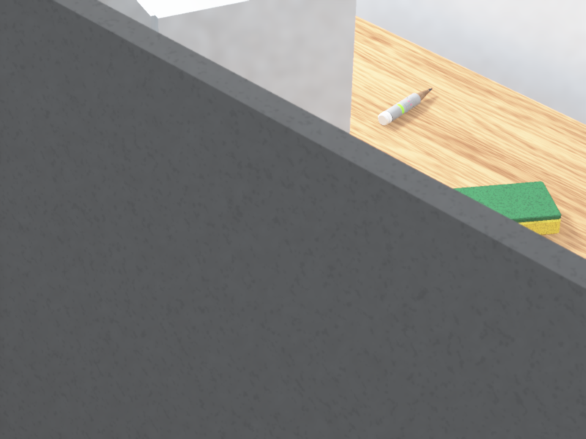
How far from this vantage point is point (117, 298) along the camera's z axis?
1.166 m

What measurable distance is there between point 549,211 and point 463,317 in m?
1.019

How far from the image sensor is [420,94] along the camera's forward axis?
2.155 m

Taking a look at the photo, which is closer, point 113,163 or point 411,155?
point 113,163

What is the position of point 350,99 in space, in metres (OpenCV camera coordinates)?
(0.049, -0.103, 1.518)

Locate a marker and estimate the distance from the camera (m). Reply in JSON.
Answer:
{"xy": [402, 107], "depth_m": 2.127}

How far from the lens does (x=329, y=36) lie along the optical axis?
1.474 m

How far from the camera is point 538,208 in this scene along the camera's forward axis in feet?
6.326

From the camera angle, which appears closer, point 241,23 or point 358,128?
point 241,23

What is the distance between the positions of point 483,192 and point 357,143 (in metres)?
1.012

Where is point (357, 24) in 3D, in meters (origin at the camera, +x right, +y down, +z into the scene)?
(0.084, -0.255, 2.330)

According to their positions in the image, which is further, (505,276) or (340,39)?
(340,39)

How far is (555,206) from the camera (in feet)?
6.337

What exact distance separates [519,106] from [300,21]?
758 mm

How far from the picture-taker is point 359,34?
2306 mm

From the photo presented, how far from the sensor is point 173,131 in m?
1.047

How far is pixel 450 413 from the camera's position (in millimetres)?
960

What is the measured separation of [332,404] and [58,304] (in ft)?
0.883
